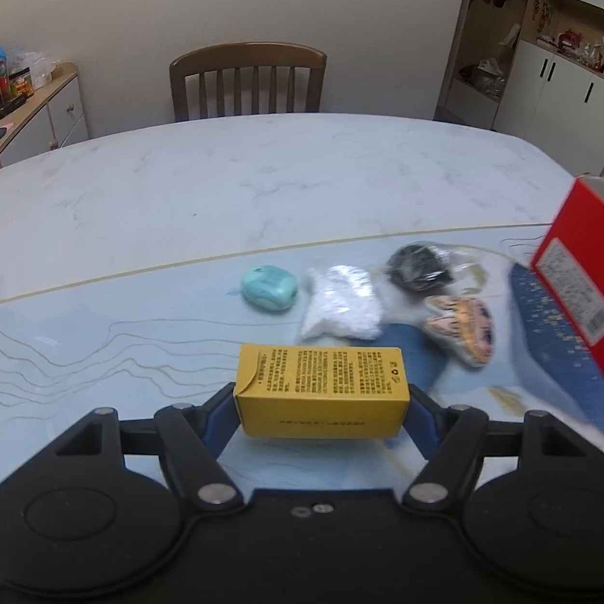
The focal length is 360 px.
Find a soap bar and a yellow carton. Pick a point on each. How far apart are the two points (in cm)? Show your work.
Soap bar: pixel (269, 287), depth ≈ 23.5 cm
Yellow carton: pixel (290, 391), depth ≈ 13.7 cm
Gap across the image ≈ 5.1 cm
Depth gap = 23.5 − 13.7 = 9.8 cm
Straight-line distance = √(gap across the image² + depth gap²) = √(5.1² + 9.8²) = 11.0 cm
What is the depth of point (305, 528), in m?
0.051
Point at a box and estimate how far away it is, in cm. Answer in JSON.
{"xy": [595, 255], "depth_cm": 23.6}
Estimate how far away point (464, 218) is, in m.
0.355
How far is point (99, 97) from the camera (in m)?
0.799
